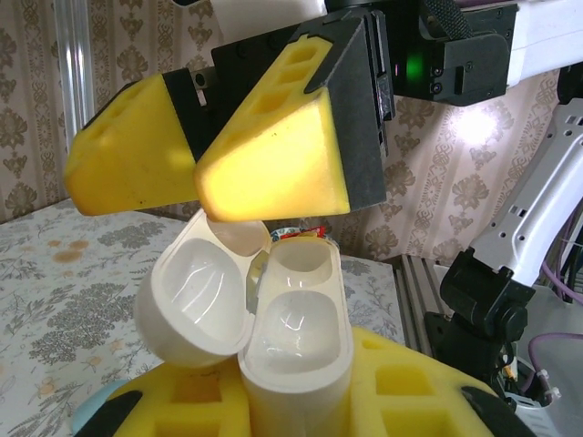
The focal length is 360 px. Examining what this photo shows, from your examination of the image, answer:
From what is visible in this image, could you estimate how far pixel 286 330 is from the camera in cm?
6.8

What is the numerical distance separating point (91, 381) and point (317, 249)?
37.5cm

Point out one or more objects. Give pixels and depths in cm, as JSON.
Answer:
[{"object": "open case", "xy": [291, 350], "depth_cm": 6.4}]

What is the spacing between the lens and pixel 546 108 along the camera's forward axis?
0.615 meters

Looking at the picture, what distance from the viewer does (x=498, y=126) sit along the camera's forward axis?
2.092ft

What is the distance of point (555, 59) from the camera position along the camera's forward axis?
0.898 ft

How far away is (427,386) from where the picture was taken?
0.064 metres

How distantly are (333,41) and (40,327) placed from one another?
0.476 m

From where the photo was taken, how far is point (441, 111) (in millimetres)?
645

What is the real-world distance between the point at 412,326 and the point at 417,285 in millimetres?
127

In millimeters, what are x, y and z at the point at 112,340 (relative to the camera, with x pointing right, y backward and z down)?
(-213, -412, 143)

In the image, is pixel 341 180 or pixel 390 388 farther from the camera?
pixel 341 180

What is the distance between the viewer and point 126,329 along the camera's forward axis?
433mm

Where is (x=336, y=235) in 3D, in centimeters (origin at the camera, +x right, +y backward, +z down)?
(9.0, -75.9, 3.5)

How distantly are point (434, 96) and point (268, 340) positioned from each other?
7.88 inches

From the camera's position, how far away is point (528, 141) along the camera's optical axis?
0.638m

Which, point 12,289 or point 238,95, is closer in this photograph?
point 238,95

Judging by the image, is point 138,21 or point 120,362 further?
point 138,21
